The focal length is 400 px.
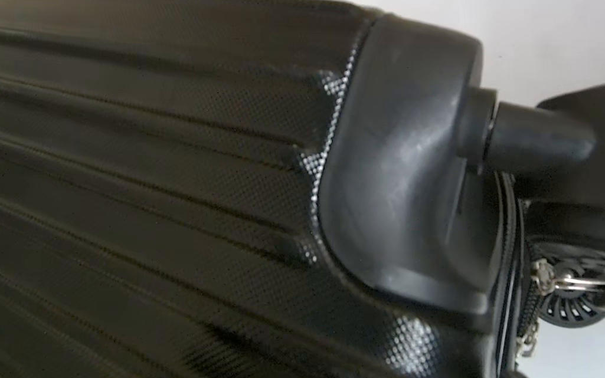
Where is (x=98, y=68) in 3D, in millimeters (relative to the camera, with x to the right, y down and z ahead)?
(-63, -36, 126)

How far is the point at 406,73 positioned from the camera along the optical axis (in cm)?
8.8

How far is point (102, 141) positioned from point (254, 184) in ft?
0.18

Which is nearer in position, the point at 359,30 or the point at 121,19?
the point at 359,30

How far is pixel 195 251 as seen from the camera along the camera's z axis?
0.10 m

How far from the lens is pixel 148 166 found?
11.1cm

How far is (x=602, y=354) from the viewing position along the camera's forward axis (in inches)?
9.20

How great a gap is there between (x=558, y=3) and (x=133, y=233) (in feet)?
1.04

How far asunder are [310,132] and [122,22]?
0.08m

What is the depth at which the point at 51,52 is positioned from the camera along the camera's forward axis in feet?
0.45

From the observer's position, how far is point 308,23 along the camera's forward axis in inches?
3.82

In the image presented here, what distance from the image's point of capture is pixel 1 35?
0.15 metres

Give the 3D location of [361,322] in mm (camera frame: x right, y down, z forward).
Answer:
(12, 25, 82)

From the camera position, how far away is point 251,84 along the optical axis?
10.0 centimetres

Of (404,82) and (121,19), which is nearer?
(404,82)

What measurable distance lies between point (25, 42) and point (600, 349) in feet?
1.07

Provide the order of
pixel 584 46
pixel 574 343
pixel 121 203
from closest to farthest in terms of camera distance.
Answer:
pixel 121 203, pixel 574 343, pixel 584 46

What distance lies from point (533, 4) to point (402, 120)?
26.9cm

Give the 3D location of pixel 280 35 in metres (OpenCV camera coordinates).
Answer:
(-0.006, -0.037, 0.100)

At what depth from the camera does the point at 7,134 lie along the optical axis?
139 mm

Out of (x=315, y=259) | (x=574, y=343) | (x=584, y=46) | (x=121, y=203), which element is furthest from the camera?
(x=584, y=46)

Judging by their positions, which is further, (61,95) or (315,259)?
(61,95)

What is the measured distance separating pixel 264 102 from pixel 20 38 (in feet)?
0.36
